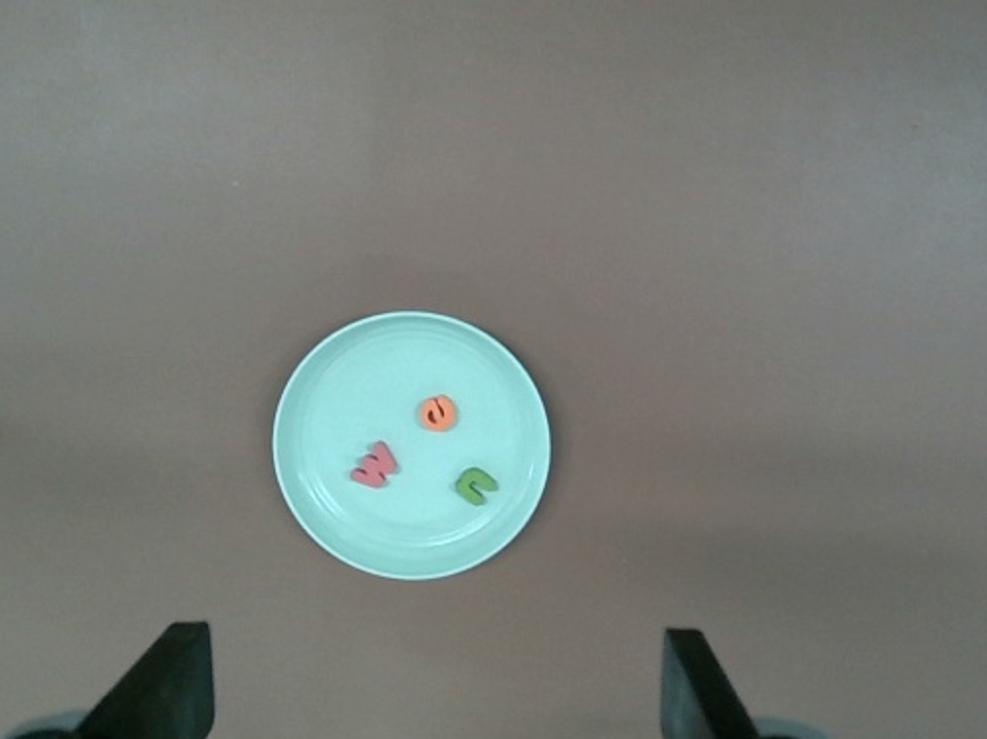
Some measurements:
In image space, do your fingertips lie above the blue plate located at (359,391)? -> No
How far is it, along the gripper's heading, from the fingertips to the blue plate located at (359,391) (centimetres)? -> 39.8 cm
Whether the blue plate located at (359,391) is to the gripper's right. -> No
